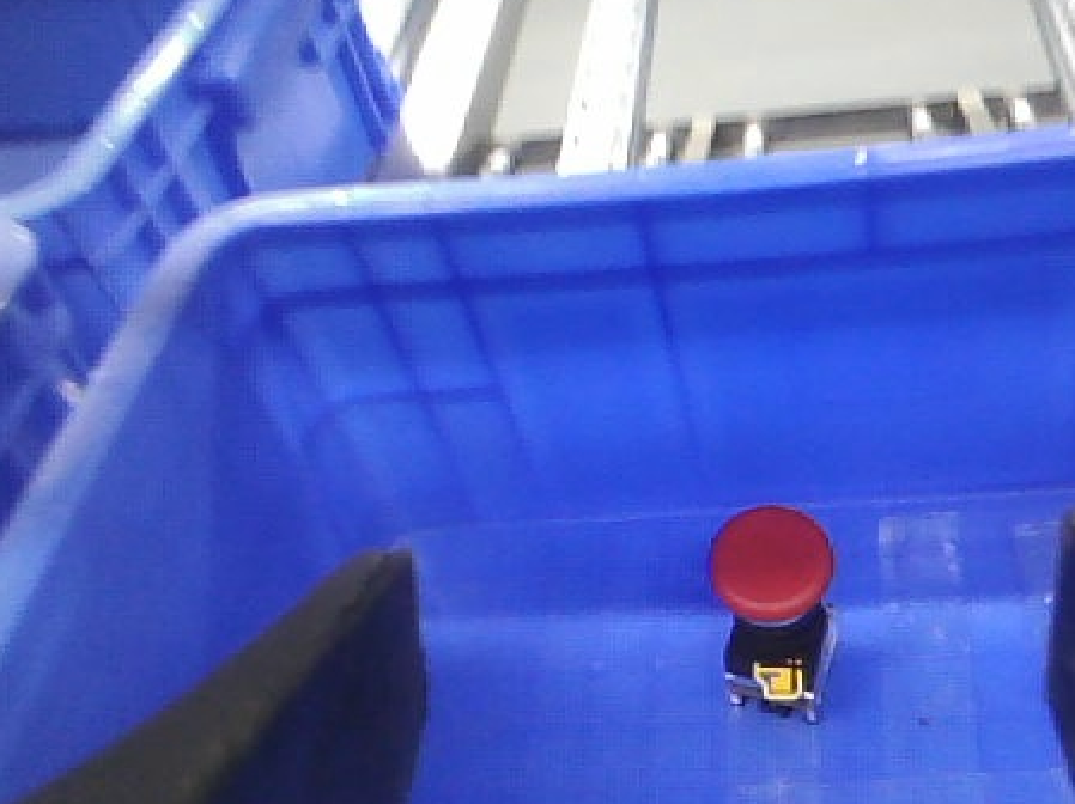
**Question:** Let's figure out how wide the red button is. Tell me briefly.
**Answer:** It's about 3.7cm across.

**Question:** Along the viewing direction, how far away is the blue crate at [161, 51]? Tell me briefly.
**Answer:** Somewhere near 46.2cm.

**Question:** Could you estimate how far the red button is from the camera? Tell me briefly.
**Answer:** 36.0cm.

